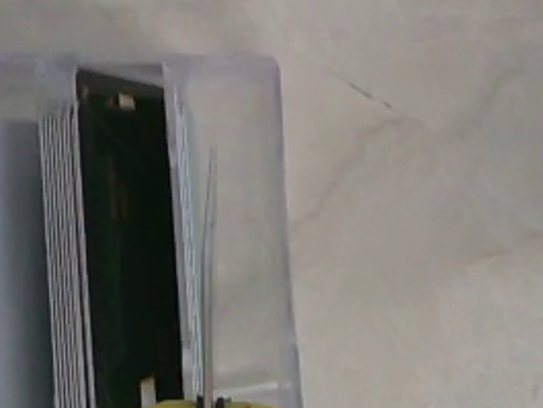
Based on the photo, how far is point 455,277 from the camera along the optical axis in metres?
0.297

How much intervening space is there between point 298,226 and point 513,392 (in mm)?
106

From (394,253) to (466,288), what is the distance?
0.107 ft

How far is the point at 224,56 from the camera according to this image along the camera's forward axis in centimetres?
26.0

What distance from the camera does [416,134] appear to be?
0.290m

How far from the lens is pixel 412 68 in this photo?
0.951 ft

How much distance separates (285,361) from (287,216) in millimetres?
48

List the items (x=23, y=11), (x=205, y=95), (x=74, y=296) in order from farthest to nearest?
(x=205, y=95) → (x=23, y=11) → (x=74, y=296)

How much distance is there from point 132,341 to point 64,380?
2.1cm

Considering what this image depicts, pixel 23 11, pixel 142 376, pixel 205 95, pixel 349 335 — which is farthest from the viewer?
pixel 349 335

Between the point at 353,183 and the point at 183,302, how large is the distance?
0.310 ft

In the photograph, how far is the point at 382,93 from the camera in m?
0.285

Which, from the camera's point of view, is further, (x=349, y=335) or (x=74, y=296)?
(x=349, y=335)

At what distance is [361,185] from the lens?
281 mm

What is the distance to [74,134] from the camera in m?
0.178

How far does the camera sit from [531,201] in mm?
311

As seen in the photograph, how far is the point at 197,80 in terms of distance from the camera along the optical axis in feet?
0.839

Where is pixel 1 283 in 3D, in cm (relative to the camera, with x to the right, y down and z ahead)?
(-6.2, 1.8, 18.1)

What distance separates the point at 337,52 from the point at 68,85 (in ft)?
0.401

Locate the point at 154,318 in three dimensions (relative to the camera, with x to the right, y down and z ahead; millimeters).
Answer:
(-30, 29, 204)

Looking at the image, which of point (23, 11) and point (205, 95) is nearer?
point (23, 11)

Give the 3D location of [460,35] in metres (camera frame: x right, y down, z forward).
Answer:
(0.069, -0.062, 0.298)

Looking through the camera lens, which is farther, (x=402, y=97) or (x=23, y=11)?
(x=402, y=97)
